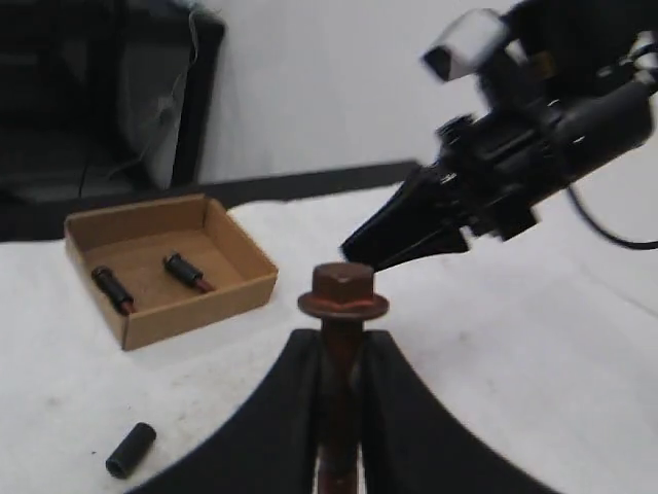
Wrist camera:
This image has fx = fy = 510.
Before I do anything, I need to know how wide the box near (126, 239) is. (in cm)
Approximately 16.6 cm.
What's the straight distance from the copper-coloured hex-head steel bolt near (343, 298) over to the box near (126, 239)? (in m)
Approximately 0.502 m.
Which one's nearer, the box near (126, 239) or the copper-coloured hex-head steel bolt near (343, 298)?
The copper-coloured hex-head steel bolt.
